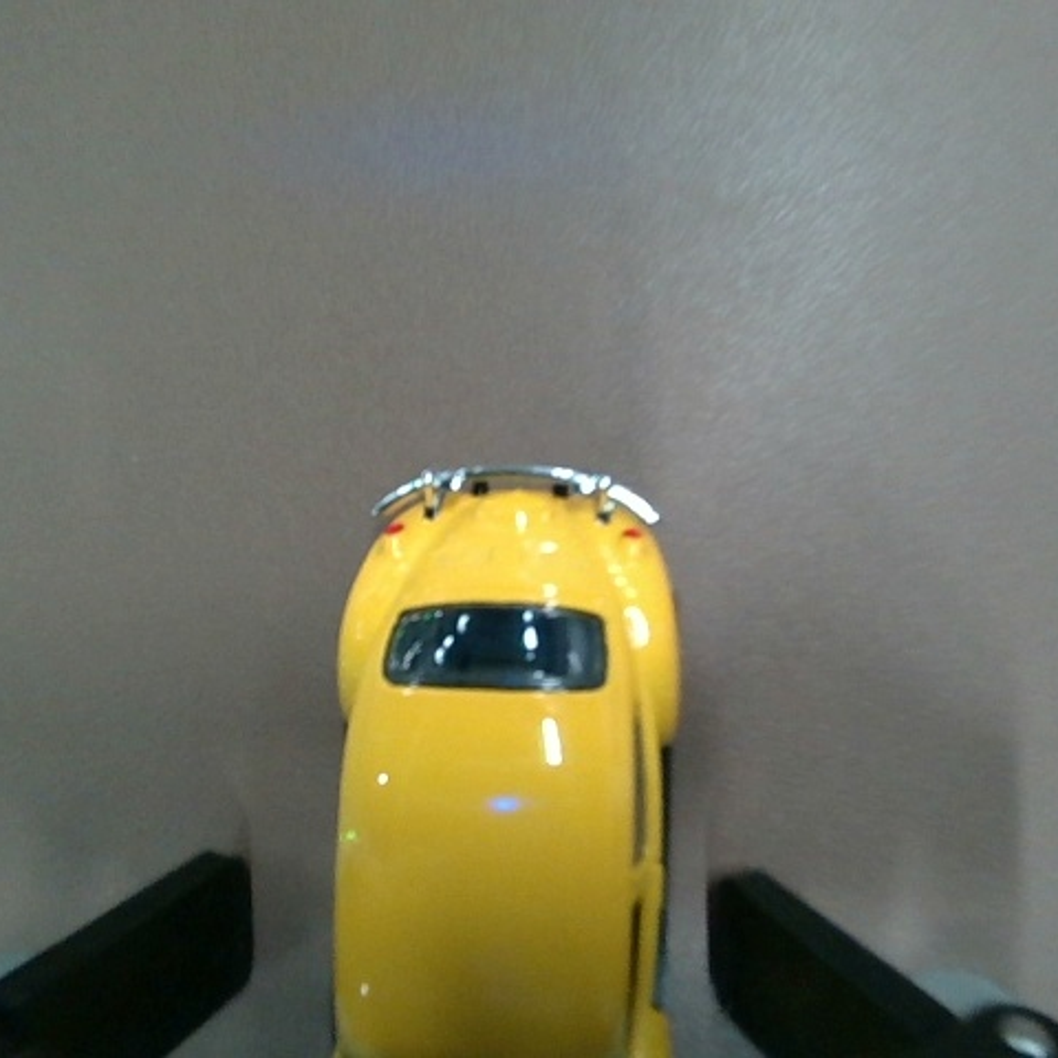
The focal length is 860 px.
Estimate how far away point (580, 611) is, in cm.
10.3
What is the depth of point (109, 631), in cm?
13.6
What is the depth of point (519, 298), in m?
0.135
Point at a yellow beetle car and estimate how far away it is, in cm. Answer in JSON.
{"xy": [510, 792], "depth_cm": 9.5}
